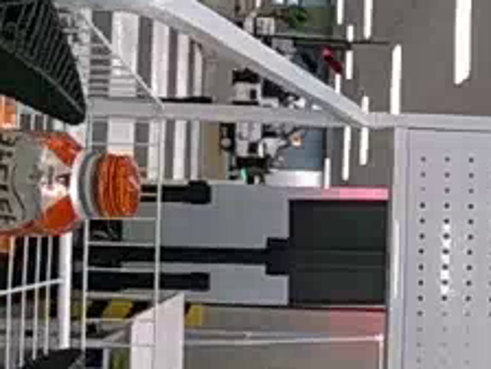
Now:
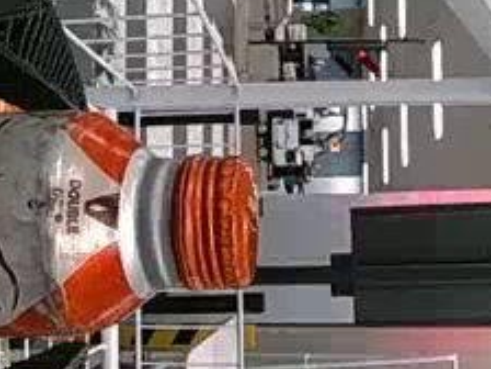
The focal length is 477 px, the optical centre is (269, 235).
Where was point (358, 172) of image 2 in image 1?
[320, 167]
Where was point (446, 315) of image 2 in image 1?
[365, 295]
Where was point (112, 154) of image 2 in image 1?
[69, 153]
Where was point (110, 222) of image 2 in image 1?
[66, 185]
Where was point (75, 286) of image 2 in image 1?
[50, 212]
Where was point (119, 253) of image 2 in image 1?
[70, 199]
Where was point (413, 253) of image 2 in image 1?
[340, 241]
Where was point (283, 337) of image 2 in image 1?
[229, 315]
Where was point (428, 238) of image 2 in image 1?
[354, 228]
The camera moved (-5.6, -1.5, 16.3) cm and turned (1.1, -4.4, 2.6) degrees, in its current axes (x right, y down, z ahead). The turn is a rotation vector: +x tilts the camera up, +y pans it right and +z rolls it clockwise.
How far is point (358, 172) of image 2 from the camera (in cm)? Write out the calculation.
Match in image 1: (320, 167)
Lens distortion: small
Without the rotation = (320, 167) rotated by (-1.1, 4.4, -2.6) degrees = (354, 173)
Disparity in x = 354 - 358 = -4 px, too small to triangulate
Estimated depth ≈ 826.9 cm
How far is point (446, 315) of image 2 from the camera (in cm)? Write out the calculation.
Match in image 1: (365, 295)
Lens distortion: small
Without the rotation = (365, 295) rotated by (-1.1, 4.4, -2.6) degrees = (407, 300)
Disparity in x = 407 - 446 = -39 px
Pixels from centre = 407 - 269 = 138 px
Depth = (focal length · move right - pixels from centre · move ahead) / disparity = (477 · (-5.6) - 138 · 16.3) / (-39) = (-2671.2 - 2249.4) / (-39) = -4920.6 / (-39) = 126.2 cm
